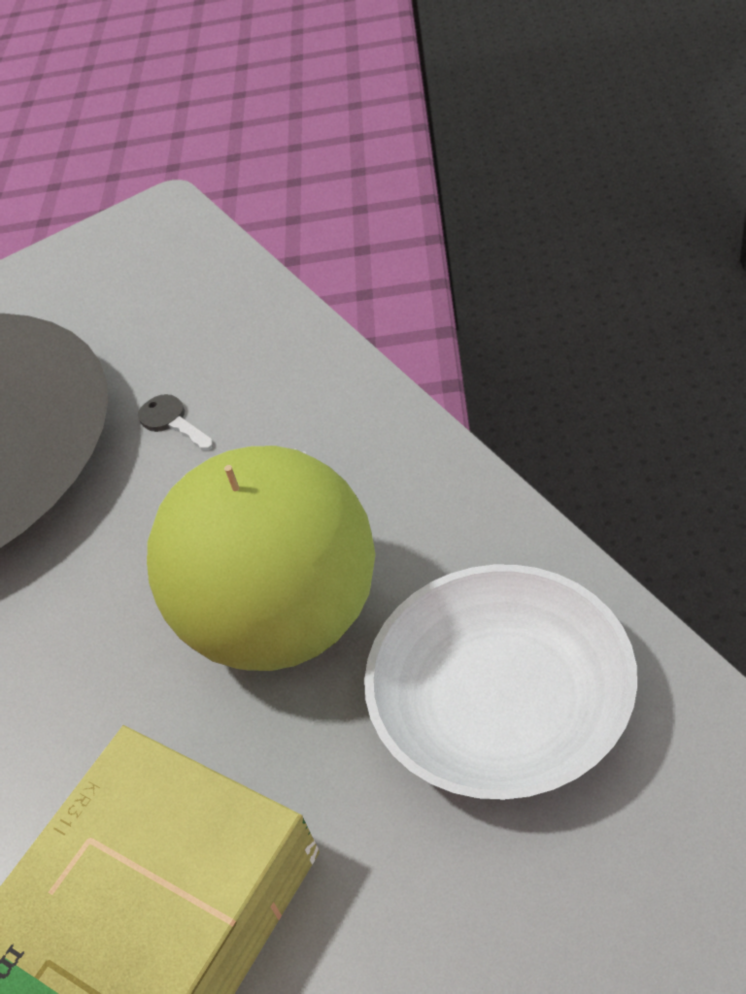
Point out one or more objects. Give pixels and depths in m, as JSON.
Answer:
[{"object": "key", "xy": [172, 418], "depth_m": 0.489}]

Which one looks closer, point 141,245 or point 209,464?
point 209,464

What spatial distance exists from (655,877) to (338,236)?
365mm

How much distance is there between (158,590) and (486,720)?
11.8cm

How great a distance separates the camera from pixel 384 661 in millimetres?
373

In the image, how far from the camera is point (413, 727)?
14.28 inches

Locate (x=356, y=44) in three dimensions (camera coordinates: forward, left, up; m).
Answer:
(0.706, 0.011, 0.296)

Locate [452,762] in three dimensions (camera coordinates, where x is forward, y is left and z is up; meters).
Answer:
(0.353, -0.026, -0.087)

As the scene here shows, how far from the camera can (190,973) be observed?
0.299m

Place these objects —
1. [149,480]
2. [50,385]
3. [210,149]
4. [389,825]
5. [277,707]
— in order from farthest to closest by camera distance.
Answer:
[210,149] > [50,385] > [149,480] > [277,707] > [389,825]

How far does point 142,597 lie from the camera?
0.428 metres

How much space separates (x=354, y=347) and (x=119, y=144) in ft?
0.866

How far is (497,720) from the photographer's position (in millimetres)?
363

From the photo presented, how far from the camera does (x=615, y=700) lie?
351 mm

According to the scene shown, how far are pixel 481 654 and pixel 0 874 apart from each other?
17.8 centimetres

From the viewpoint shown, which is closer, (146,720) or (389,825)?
(389,825)

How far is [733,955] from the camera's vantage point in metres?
0.307

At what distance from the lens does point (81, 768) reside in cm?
38.1
